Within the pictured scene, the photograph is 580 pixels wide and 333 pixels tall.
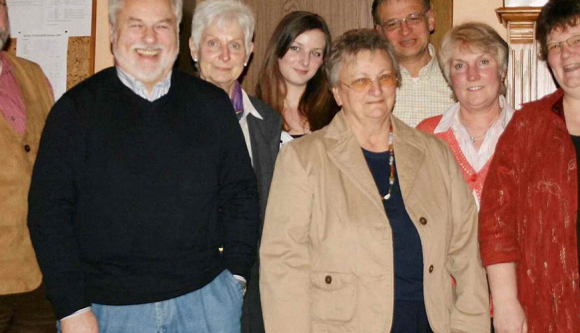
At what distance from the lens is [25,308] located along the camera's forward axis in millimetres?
2259

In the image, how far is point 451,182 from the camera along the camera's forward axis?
6.80 ft

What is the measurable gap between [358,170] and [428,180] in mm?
209

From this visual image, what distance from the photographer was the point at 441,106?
9.11ft

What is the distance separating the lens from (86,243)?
1.83m

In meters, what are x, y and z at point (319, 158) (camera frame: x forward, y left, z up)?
(2.00, -0.08, 0.02)

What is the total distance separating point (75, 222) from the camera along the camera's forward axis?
1841mm

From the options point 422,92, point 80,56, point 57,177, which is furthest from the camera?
point 80,56

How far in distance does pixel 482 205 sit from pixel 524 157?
177 mm

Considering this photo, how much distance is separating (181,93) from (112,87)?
0.18 metres

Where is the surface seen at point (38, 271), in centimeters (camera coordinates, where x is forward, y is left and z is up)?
(225, 76, -32)

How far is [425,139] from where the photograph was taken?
2.10 m

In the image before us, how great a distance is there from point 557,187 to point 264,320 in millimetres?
848

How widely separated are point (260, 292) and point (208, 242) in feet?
0.84

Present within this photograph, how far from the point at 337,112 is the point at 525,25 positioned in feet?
2.95

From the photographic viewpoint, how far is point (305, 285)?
195 centimetres

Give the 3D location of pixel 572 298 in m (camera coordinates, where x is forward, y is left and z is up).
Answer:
(1.84, -0.72, -0.34)

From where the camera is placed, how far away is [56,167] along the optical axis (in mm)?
1790

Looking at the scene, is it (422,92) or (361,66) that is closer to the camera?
(361,66)

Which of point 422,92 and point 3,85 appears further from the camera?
point 422,92

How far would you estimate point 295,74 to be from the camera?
259cm

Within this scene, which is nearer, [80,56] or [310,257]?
[310,257]

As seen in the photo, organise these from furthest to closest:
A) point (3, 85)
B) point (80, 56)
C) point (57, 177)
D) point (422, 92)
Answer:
point (80, 56) → point (422, 92) → point (3, 85) → point (57, 177)
